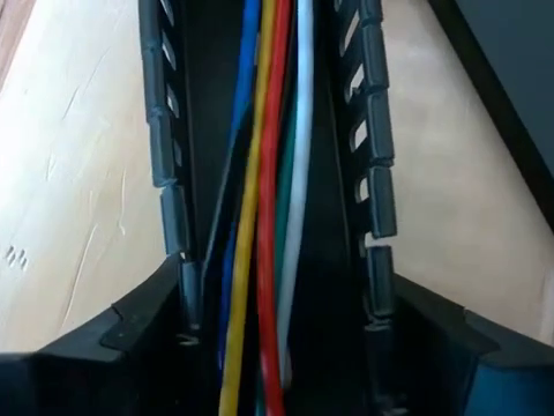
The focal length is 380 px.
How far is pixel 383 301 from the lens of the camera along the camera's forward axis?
0.080m

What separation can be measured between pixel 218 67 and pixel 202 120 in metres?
0.017

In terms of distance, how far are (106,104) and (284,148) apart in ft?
0.186

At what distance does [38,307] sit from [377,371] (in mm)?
96

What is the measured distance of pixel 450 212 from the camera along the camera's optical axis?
104 millimetres

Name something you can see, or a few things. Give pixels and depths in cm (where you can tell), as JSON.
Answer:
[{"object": "duct", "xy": [324, 173], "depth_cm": 11.0}, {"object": "cables", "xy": [268, 220]}]

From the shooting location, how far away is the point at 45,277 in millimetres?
106

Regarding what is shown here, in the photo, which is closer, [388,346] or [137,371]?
[137,371]

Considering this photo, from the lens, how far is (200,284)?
0.263 ft

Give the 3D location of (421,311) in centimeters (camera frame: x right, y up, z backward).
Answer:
(2.9, -2.1, -7.7)

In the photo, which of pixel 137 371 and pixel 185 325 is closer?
pixel 137 371

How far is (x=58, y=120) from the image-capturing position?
0.354 feet

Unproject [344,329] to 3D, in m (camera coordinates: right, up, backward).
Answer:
(0.019, -0.034, -0.107)

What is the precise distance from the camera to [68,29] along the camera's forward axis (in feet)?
0.359

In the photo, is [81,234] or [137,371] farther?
[81,234]

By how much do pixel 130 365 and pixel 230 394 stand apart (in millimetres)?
38

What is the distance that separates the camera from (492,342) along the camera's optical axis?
0.065 metres

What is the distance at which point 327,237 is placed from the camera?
108 millimetres
